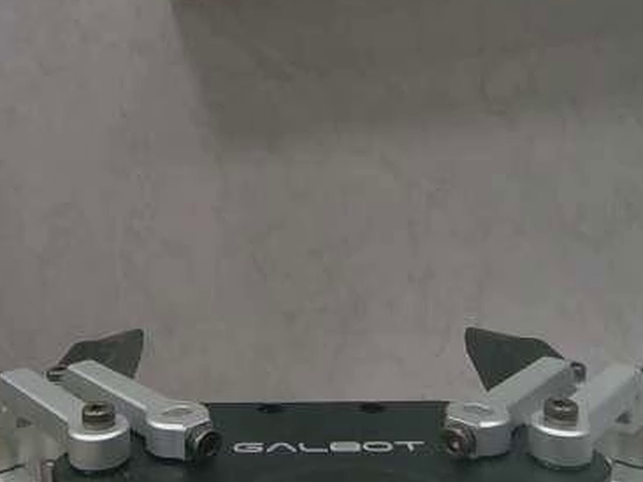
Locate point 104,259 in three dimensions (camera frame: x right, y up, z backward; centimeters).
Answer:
(-17.9, -1.5, -56.3)

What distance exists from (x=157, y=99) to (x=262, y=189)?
109 mm

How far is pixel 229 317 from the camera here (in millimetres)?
568

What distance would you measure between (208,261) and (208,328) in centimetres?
5.7

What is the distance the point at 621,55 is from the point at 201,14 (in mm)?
310

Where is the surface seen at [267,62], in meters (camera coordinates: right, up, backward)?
(-0.041, 0.136, -0.517)

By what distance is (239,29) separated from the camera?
512mm

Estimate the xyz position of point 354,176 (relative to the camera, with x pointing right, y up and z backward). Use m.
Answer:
(0.024, 0.050, -0.534)

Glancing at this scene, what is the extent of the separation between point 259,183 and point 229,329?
4.88 inches

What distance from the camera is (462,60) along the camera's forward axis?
510 millimetres

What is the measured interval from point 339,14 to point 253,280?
21.8cm

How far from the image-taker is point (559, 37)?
503 mm

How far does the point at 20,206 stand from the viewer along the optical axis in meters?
0.558

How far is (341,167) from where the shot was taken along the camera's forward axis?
1.750 feet

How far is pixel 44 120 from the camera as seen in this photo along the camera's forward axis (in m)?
0.539

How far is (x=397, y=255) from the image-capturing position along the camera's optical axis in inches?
21.55

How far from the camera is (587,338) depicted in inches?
21.85

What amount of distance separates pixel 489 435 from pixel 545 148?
16.97 inches
